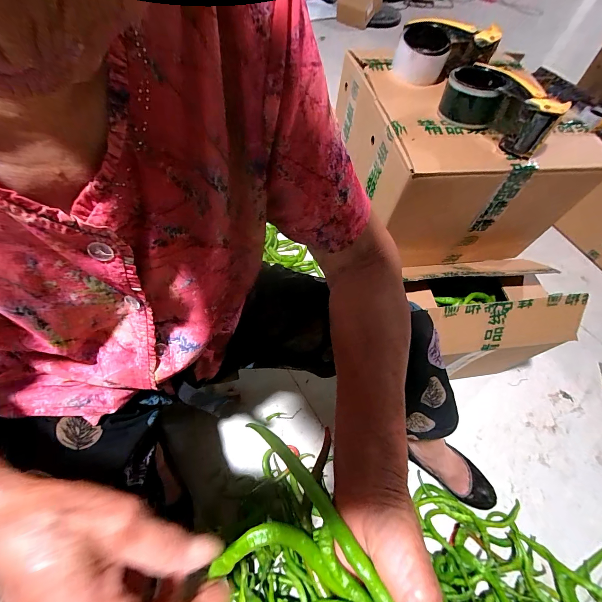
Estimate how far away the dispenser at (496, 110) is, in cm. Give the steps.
Opposite edges: (447, 77), (550, 133)
Actual size: about 17.5 cm
Size in the image = sqrt((550 - 447)^2 + (133 - 77)^2) = 117 px
Focal length: about 300 px
Distance = focal length * actual size / size in the image = 300 * 17.5 / 117 = 44.9 cm
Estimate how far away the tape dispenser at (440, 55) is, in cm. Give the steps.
Opposite edges: (395, 52), (495, 52)
Actual size: about 18.2 cm
Size in the image = 495 - 395 = 100 px
Distance = focal length * actual size / size in the image = 300 * 18.2 / 100 = 54.6 cm
